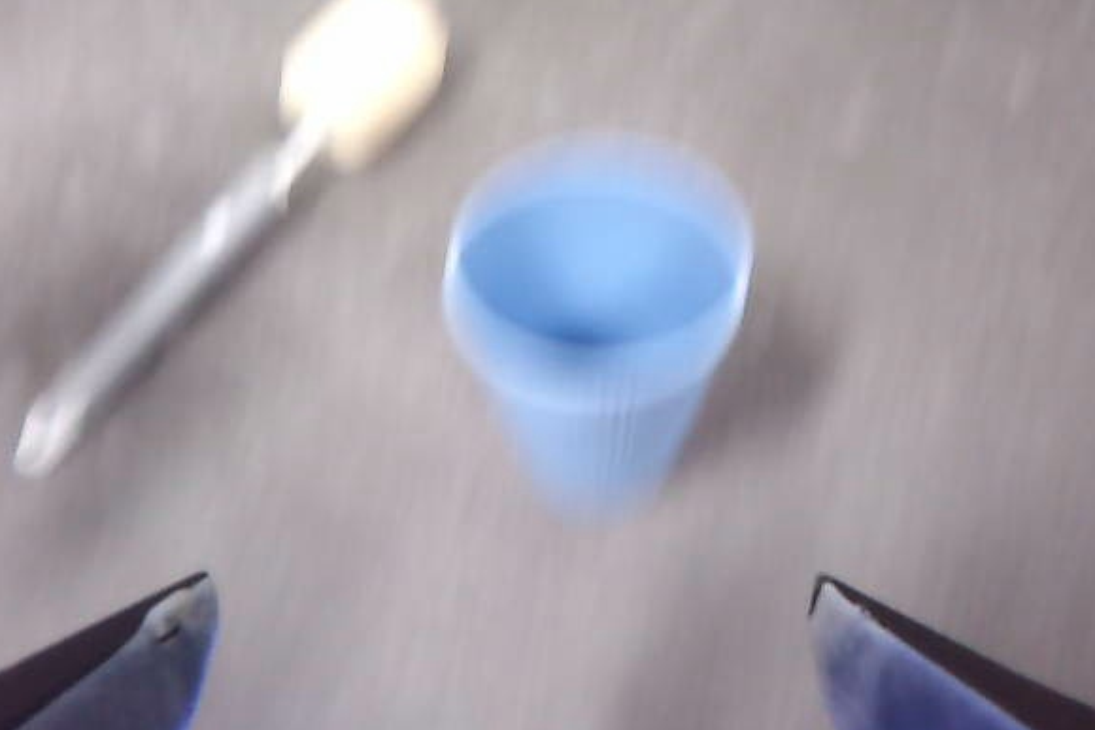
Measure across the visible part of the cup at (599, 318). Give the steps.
Real size ≈ 7.5 cm
Endpoints: (450, 248), (711, 372)
Apparent size = √((711 - 450)² + (372 - 248)²) = 289 px
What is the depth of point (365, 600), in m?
0.298
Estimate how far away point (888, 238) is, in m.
0.358
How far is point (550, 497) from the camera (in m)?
0.313
